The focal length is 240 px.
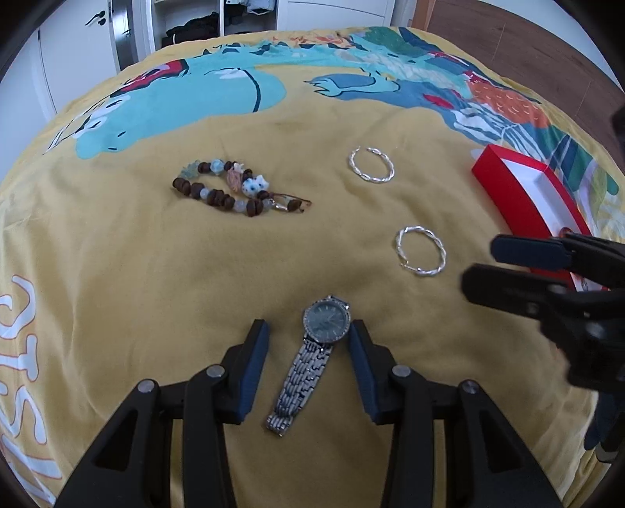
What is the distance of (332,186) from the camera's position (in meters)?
0.163

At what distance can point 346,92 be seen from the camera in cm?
25.3

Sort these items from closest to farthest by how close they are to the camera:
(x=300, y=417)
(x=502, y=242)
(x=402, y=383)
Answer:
(x=402, y=383)
(x=300, y=417)
(x=502, y=242)

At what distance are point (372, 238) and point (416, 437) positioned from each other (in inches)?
4.59

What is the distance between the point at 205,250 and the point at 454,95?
0.544m

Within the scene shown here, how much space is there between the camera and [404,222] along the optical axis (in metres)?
0.155

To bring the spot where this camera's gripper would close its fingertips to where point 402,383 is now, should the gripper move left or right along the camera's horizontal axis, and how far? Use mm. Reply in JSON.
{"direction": "right", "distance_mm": 32}

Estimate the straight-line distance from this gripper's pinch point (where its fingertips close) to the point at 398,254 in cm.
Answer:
6.9

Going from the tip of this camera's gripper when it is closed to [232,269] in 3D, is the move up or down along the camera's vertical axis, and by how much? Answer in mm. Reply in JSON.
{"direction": "up", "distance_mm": 32}

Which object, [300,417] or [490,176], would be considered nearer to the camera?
[300,417]

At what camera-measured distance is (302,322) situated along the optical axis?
0.116 metres

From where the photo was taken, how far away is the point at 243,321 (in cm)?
11.2

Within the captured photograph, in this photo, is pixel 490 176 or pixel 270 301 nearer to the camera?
pixel 270 301

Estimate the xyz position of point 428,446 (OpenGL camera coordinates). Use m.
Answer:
(0.031, -0.048, -0.043)

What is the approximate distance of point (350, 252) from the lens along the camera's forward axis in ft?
0.454

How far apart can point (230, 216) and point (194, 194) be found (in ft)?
0.106

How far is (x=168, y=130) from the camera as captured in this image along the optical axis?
0.609 feet

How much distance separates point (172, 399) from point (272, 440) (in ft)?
0.160

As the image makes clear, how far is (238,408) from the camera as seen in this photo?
65mm

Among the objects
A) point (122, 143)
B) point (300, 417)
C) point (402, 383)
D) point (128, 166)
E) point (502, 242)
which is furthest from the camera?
point (122, 143)

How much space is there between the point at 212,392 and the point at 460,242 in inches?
6.89

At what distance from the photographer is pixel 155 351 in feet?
0.314

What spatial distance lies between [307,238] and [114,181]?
175mm

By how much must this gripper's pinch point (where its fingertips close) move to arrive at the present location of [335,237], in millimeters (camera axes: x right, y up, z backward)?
(16, 50, -12)

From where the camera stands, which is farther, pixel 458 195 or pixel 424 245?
pixel 458 195

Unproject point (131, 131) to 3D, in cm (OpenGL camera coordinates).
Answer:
(-20.7, 15.3, -19.0)

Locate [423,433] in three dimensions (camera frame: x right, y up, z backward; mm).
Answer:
(31, -46, -48)
